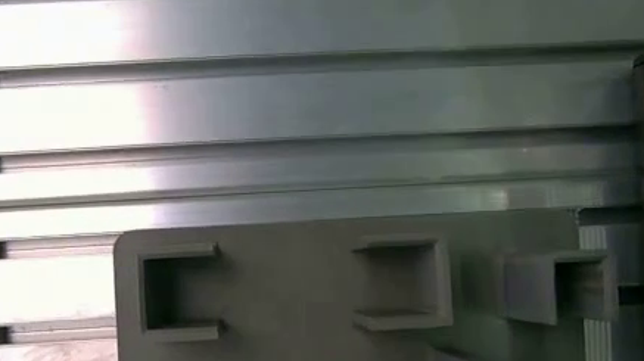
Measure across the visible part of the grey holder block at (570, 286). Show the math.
Physical size ≈ 4.7 cm
Edges: (501, 291), (617, 284)
Size in pixels = √((617 − 501)² + (291 − 284)²) = 116 px
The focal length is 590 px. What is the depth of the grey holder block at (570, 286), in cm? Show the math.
Depth = focal length × physical size / size in pixels = 590 × 4.7 / 116 = 23.9 cm
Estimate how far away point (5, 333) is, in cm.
27.3
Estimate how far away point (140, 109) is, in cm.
27.3
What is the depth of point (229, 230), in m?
0.269
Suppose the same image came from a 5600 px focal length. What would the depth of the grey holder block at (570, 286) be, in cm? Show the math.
Depth = focal length × physical size / size in pixels = 5600 × 4.7 / 116 = 226.9 cm
